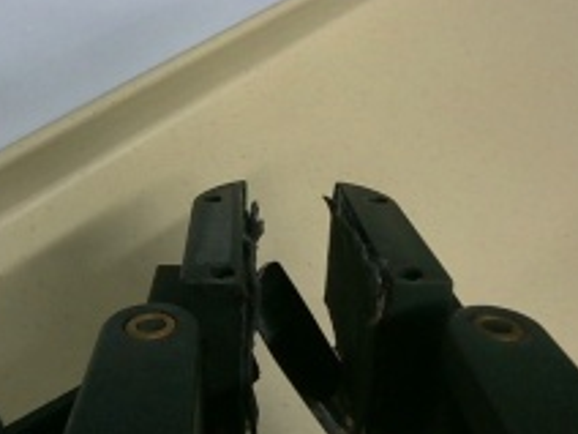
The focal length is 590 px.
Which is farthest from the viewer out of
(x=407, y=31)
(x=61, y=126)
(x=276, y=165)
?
(x=407, y=31)

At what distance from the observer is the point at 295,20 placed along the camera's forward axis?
158mm

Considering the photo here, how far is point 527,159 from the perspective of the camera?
18.7 centimetres

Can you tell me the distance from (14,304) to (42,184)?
2.6 centimetres

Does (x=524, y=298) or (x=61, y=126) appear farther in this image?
(x=524, y=298)

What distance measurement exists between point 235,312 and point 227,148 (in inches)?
2.90

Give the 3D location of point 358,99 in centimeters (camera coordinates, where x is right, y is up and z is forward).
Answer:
(1.9, 3.2, 16.6)

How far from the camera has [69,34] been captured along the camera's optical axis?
13.8 cm

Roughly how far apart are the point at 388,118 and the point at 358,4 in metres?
0.037

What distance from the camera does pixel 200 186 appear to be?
0.137 meters

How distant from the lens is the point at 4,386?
10.6 centimetres

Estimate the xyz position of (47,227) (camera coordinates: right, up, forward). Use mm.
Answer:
(-50, -2, 119)

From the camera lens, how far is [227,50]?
0.472 ft

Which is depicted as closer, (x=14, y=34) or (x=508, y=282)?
(x=14, y=34)

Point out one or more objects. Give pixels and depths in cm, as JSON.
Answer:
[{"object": "handle", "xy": [298, 339], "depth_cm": 9.2}]

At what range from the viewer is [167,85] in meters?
0.135

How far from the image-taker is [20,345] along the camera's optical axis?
110 mm
